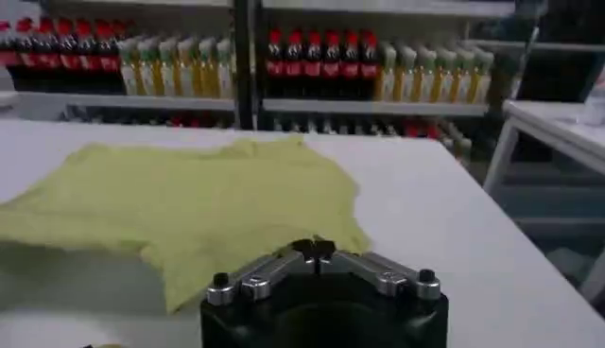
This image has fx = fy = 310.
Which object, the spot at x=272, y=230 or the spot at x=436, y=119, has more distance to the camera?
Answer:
The spot at x=436, y=119
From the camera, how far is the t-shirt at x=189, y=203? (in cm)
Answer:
47.3 centimetres
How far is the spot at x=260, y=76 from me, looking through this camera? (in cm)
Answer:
119.1 centimetres
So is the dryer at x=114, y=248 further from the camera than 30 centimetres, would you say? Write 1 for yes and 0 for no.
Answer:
Not visible
